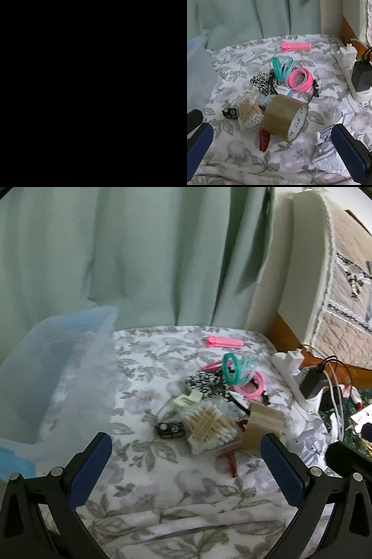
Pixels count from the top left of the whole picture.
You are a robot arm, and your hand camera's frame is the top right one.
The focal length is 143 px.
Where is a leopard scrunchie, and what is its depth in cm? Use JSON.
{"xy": [262, 82], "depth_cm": 37.7}
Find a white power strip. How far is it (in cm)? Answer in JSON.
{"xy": [362, 97], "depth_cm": 28.3}
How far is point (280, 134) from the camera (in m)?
0.246
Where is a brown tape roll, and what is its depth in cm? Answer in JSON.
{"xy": [285, 118], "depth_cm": 23.7}
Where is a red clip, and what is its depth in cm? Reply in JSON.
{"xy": [264, 140], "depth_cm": 27.3}
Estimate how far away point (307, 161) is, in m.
0.235
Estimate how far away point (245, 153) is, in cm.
27.6
